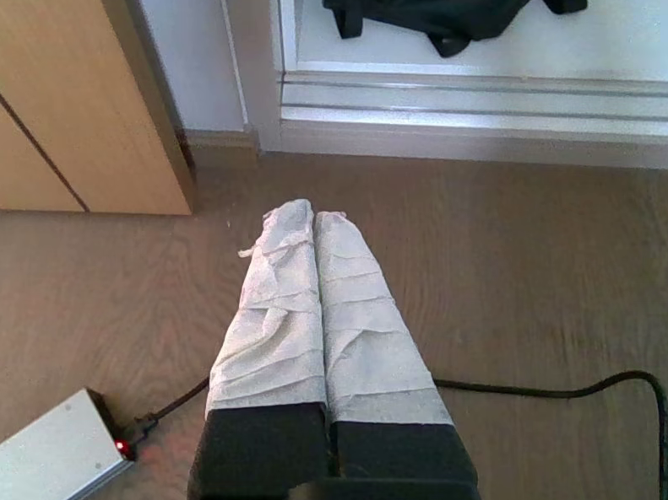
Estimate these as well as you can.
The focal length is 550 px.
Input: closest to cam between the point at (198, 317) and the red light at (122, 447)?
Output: The red light at (122, 447)
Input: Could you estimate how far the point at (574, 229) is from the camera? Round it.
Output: 83cm
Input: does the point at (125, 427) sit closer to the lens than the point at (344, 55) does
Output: Yes
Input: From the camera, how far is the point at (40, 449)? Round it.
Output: 60cm
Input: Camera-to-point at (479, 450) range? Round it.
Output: 69cm
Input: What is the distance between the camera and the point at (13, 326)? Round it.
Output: 72cm
